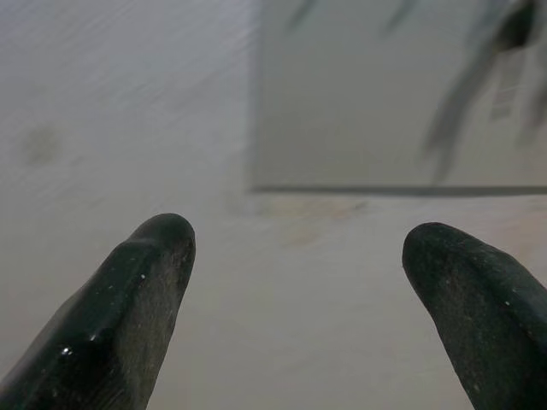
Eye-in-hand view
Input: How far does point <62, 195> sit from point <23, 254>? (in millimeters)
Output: The distance is about 67 mm.
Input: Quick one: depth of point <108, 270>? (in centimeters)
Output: Roughly 6.9 cm from the viewpoint.
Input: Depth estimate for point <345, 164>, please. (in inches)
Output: It's about 10.5 in away.
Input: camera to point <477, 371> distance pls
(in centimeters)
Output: Maybe 7.2 cm.
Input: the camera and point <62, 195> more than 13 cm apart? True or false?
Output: true
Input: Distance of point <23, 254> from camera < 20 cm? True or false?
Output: false
